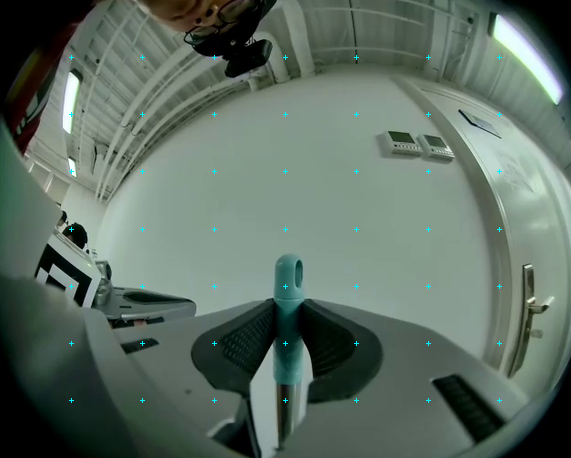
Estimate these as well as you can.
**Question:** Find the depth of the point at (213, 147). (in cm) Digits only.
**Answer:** 50.8

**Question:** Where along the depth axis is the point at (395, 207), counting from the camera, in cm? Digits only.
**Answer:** 22.1

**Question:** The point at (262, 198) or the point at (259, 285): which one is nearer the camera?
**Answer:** point at (259, 285)

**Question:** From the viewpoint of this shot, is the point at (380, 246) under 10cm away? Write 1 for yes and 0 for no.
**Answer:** 0

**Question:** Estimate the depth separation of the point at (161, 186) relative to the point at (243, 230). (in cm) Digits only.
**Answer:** 27.2

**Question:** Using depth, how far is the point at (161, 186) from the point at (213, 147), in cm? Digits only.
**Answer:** 38.4

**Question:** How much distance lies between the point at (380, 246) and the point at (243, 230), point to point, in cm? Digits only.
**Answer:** 28.0

